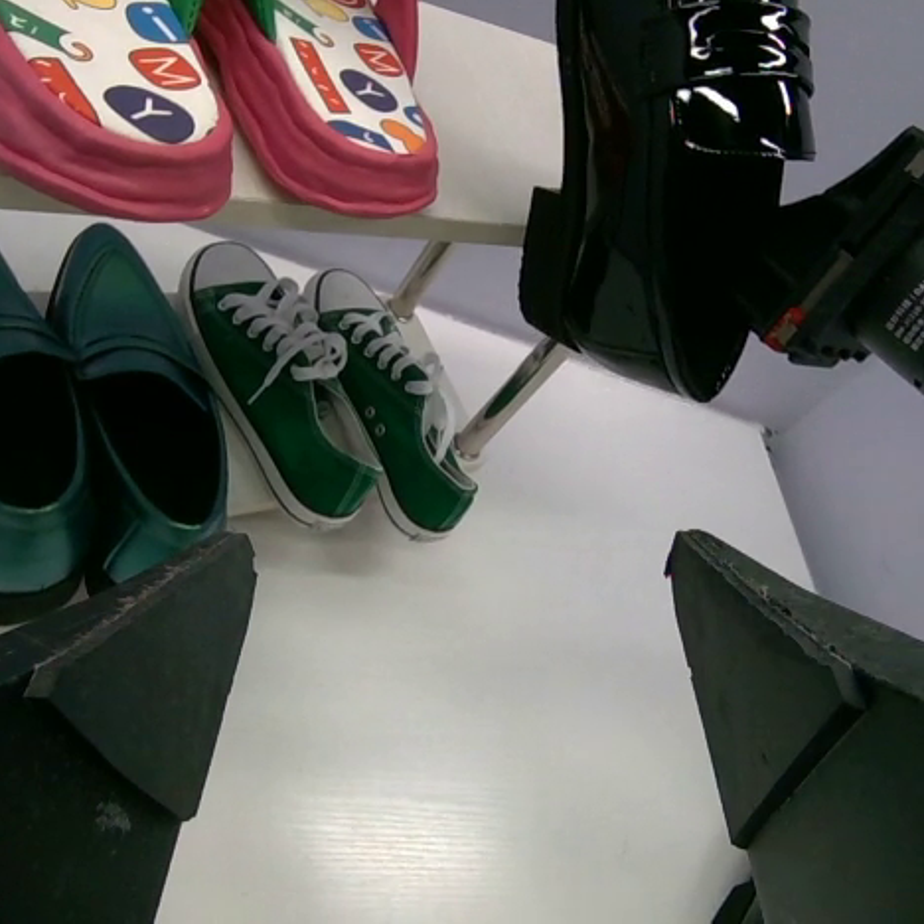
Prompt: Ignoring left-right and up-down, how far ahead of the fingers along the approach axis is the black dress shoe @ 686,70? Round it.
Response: 0.22 m along the approach axis.

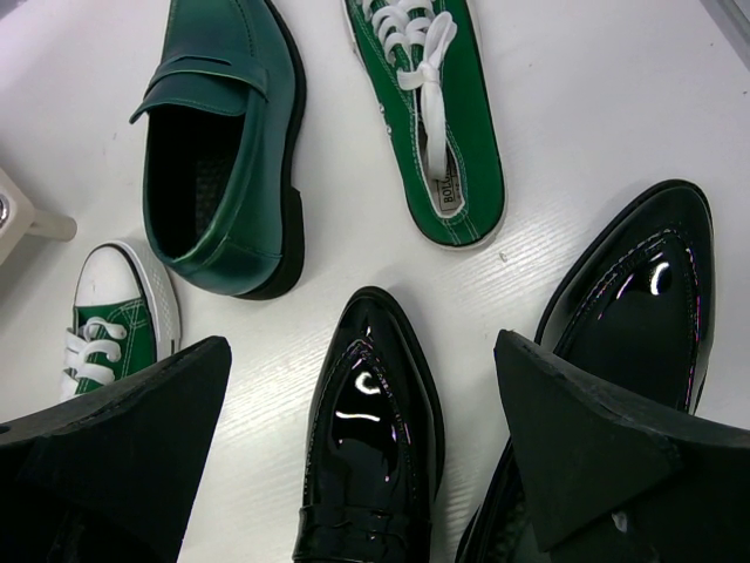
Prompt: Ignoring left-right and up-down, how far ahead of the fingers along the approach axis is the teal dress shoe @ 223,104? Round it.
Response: 0.21 m along the approach axis.

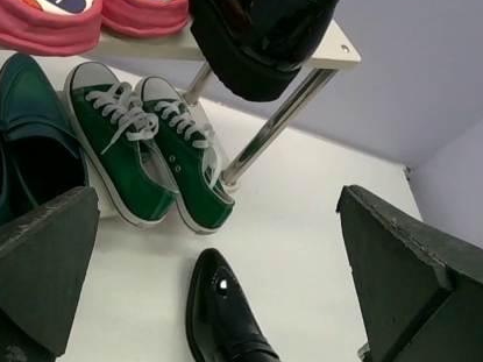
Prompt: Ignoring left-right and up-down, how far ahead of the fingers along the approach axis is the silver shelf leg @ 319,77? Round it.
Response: 0.32 m along the approach axis.

